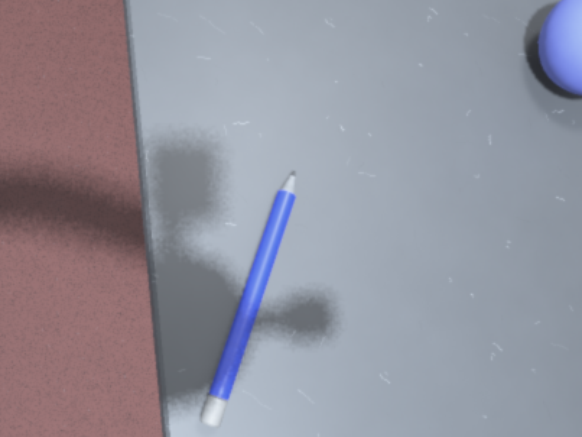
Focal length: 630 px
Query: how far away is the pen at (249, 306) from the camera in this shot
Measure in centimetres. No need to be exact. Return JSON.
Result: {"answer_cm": 32}
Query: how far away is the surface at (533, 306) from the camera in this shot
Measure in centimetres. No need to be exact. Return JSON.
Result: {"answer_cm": 38}
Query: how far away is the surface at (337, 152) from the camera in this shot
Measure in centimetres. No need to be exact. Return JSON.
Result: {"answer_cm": 37}
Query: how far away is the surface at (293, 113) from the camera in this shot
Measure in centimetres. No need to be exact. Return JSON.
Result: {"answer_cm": 36}
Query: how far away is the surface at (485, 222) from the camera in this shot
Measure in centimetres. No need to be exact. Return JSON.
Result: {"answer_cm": 38}
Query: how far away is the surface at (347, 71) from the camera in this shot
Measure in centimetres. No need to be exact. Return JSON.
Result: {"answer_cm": 38}
